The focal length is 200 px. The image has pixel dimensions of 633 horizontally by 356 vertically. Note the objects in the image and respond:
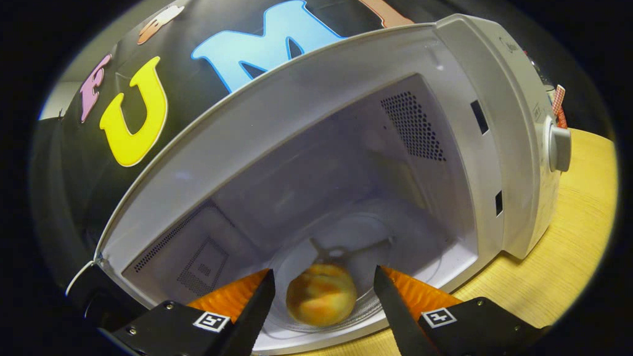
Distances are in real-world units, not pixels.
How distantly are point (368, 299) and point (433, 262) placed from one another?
0.239 feet

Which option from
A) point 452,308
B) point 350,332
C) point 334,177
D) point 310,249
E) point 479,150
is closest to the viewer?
point 452,308

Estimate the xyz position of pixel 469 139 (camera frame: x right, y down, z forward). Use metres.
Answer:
(0.084, -0.027, 0.087)

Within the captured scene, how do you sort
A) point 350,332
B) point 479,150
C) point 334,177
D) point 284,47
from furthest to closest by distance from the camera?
point 284,47 → point 334,177 → point 350,332 → point 479,150

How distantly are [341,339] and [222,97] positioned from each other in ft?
1.754

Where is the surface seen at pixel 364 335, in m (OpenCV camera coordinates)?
(0.047, 0.181, 0.137)

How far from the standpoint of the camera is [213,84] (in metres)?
0.390

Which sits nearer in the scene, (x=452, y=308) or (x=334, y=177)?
(x=452, y=308)

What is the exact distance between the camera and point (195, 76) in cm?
37.8

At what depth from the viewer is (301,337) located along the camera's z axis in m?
0.136

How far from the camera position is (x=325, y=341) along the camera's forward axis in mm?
126

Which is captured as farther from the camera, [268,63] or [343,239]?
[268,63]

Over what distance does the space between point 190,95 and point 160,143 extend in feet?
0.514

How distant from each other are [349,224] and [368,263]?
7.8 centimetres

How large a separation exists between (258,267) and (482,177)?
300 mm

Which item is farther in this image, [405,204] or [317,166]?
[317,166]

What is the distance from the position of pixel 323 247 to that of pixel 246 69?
1.499 ft

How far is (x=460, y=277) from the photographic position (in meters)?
0.123

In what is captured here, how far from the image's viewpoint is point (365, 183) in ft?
0.967

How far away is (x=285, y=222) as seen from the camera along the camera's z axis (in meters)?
0.305

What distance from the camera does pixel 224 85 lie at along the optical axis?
395mm

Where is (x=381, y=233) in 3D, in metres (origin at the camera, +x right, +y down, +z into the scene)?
(0.077, 0.076, 0.223)

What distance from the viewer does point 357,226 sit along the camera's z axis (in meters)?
0.254
